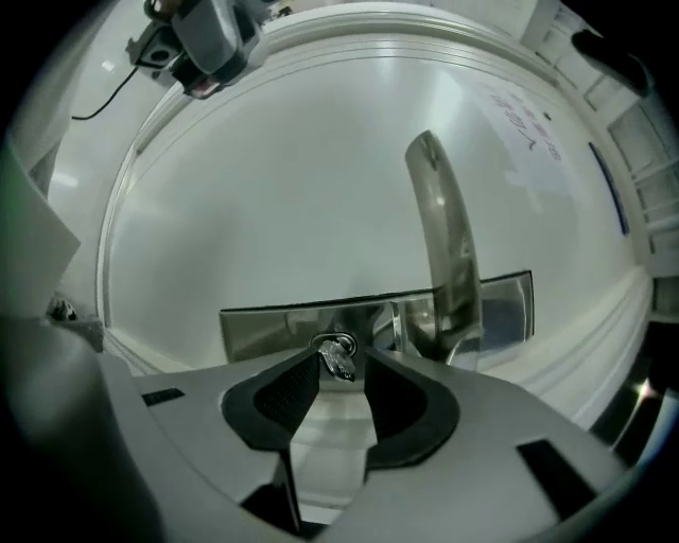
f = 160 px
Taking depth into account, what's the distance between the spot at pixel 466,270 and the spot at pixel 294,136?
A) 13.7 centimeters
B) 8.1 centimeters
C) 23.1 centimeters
C) 23.1 centimeters
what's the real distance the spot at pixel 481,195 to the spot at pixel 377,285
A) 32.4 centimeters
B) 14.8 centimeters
B) 14.8 centimeters
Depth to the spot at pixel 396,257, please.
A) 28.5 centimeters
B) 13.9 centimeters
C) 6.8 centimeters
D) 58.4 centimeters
B) 13.9 centimeters
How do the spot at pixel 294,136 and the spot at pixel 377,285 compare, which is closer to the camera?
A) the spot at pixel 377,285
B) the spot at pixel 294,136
A) the spot at pixel 377,285
